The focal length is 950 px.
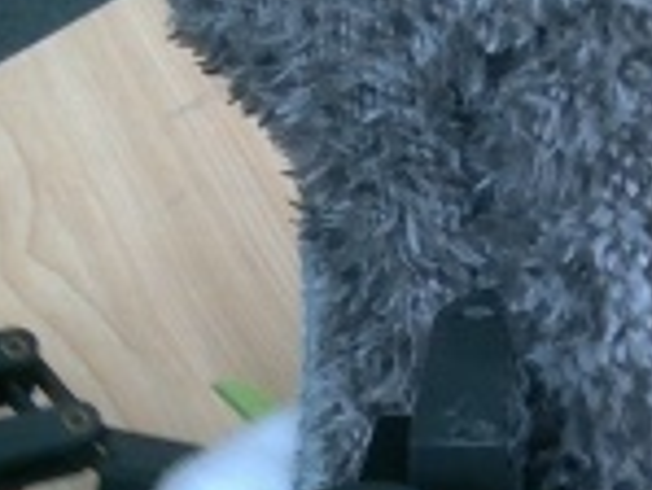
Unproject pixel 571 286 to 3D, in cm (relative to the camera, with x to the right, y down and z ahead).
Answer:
(2.2, 0.4, 8.2)

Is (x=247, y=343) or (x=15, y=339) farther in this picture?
(x=247, y=343)

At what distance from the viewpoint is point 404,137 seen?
0.313ft

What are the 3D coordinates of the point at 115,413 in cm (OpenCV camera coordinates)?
(-6.2, 5.2, 30.7)

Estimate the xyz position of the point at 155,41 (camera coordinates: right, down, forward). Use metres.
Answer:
(-0.061, -0.076, 0.388)

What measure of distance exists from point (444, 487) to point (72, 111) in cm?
33.0

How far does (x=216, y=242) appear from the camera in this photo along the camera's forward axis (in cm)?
33.0

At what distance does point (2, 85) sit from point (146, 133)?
70 mm

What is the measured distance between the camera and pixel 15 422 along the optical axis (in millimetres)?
216

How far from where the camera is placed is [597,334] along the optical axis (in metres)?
0.08

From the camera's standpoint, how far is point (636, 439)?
0.243 ft

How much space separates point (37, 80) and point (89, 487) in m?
0.17

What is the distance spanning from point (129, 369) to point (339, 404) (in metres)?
0.22

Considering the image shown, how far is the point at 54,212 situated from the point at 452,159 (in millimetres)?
283

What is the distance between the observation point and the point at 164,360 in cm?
31.2

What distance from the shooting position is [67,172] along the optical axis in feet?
1.20

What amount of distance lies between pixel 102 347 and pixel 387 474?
0.825 feet

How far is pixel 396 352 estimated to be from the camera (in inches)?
3.78

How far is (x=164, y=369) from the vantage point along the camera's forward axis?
1.017 feet
